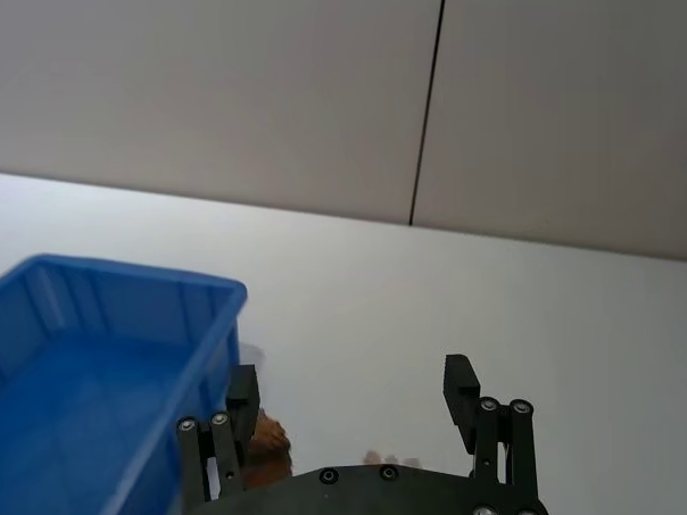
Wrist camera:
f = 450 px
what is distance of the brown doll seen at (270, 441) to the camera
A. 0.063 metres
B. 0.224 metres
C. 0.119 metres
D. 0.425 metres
B.
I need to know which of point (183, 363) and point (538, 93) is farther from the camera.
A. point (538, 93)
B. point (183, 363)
A.
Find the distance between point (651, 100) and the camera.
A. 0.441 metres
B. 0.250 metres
A.
